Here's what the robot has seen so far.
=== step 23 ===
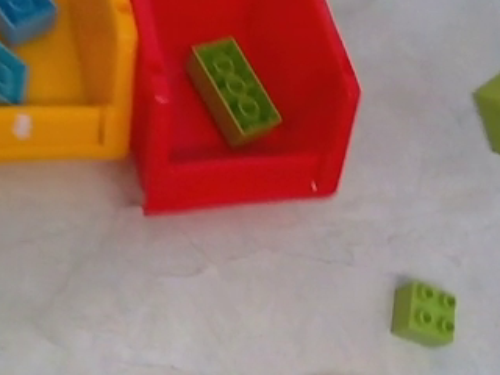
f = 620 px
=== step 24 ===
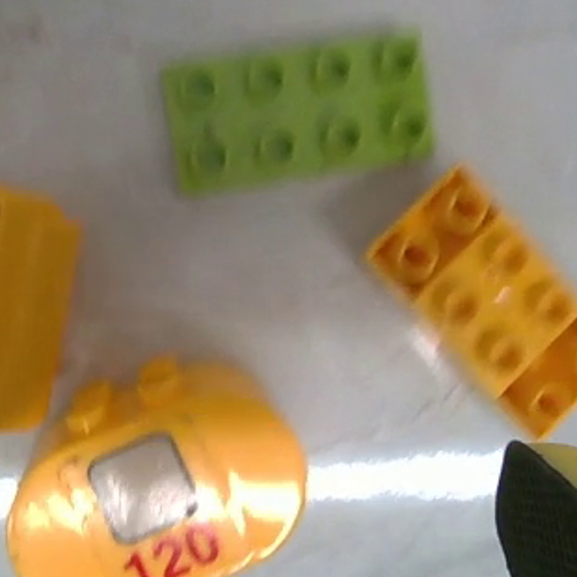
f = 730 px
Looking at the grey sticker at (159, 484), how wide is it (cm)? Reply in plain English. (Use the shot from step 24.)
The breadth of the grey sticker at (159, 484) is about 2 centimetres.
